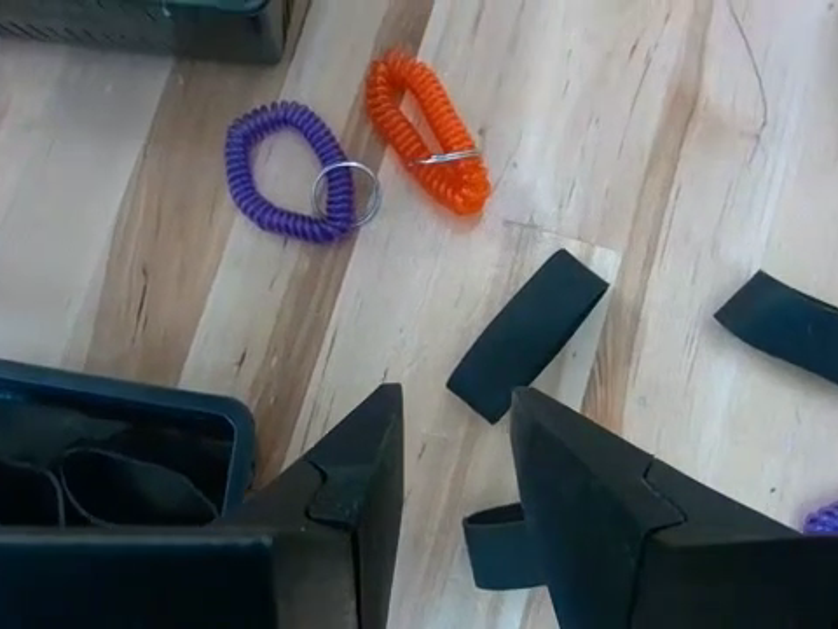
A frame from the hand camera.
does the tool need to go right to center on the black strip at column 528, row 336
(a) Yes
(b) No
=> (a) Yes
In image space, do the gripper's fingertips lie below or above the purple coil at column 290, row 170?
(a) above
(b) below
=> (b) below
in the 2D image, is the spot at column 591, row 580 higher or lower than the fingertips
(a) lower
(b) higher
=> (a) lower
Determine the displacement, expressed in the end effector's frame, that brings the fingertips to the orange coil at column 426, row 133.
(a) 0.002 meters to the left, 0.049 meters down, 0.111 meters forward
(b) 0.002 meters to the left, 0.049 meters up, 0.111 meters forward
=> (b) 0.002 meters to the left, 0.049 meters up, 0.111 meters forward
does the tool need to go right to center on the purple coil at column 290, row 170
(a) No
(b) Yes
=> (a) No
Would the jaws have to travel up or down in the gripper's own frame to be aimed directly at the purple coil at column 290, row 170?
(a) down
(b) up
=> (b) up
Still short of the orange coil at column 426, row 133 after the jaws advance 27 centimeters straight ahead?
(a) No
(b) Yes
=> (a) No
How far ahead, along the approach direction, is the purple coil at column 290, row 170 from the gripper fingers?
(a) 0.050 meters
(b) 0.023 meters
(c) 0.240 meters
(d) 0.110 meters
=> (d) 0.110 meters
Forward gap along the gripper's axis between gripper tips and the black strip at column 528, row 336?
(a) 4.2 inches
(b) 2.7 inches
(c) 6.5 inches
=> (b) 2.7 inches
